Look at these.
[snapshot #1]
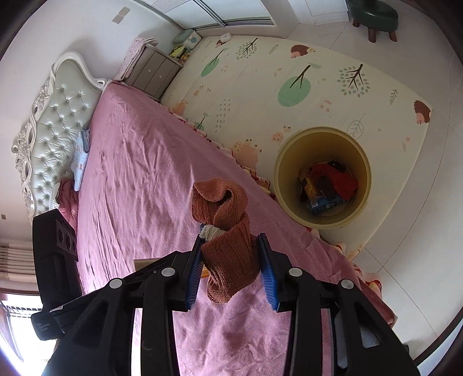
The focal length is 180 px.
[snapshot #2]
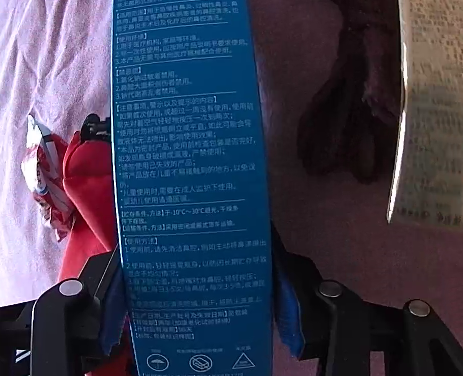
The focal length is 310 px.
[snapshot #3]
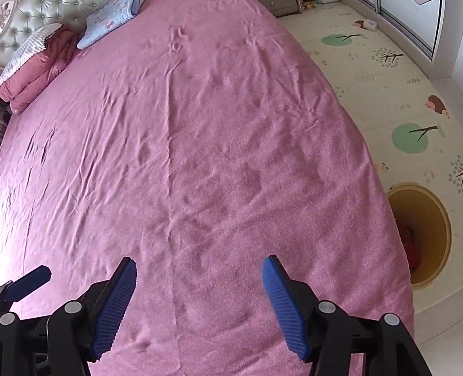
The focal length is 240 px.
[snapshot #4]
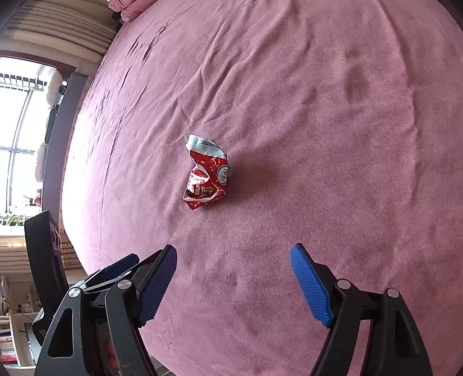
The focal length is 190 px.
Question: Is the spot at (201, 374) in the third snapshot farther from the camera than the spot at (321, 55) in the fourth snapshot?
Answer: yes

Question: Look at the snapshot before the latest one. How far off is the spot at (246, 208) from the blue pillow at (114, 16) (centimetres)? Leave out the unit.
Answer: 145.1

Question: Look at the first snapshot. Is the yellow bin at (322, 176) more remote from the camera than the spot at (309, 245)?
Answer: yes

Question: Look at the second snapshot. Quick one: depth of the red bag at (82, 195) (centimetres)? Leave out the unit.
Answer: 13.0

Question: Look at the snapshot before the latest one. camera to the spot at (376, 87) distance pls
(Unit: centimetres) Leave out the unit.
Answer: 99.6

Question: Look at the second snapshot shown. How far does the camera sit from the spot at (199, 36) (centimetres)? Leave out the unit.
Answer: 8.7

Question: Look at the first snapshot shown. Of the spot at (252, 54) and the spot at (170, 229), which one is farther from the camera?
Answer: spot at (252, 54)

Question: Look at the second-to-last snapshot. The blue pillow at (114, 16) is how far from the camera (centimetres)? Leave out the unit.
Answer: 106.1

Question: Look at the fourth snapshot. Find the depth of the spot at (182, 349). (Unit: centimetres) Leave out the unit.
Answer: 25.2

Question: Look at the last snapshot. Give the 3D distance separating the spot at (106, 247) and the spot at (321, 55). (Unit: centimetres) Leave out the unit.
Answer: 62.2

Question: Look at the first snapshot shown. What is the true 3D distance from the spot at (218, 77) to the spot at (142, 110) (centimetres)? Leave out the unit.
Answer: 74.4

